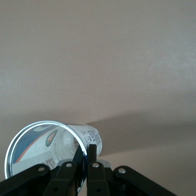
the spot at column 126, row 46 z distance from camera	32.6 centimeters
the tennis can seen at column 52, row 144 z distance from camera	20.2 centimeters
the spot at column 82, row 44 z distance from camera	33.2 centimeters
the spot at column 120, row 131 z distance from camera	33.6 centimeters
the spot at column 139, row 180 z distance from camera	10.0 centimeters
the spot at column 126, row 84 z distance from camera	33.0 centimeters
